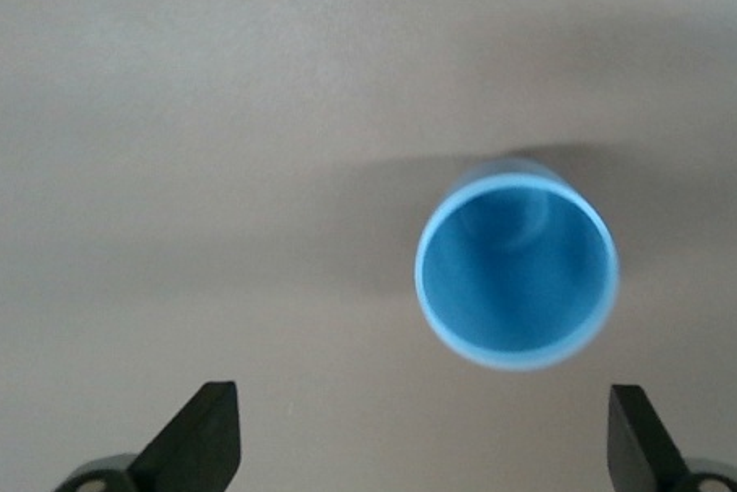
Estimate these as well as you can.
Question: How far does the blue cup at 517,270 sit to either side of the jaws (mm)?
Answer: Approximately 38 millimetres to the right.

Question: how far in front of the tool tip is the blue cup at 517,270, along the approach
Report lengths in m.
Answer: Roughly 0.160 metres.

